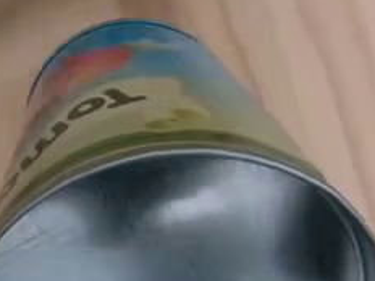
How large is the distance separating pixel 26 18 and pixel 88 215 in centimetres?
18.2

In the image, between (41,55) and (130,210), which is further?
(41,55)

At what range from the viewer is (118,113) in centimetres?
8.2

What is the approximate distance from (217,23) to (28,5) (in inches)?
3.64

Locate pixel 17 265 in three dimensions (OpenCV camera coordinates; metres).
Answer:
(-0.028, 0.020, 0.081)

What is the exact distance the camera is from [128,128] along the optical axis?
0.251 ft

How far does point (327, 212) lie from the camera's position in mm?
89

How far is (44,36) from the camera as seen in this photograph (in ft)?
0.800

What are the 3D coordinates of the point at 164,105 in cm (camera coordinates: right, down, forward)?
(-0.4, -0.5, 8.3)

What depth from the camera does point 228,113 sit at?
86mm

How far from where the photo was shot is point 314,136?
0.921 feet

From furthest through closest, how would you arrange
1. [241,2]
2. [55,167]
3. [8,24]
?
1. [241,2]
2. [8,24]
3. [55,167]

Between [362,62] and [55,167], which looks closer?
[55,167]

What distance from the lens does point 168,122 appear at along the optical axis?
78 millimetres

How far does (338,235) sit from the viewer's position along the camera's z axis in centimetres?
8.9

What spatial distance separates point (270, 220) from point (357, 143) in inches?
8.34

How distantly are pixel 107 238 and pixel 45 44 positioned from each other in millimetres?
179
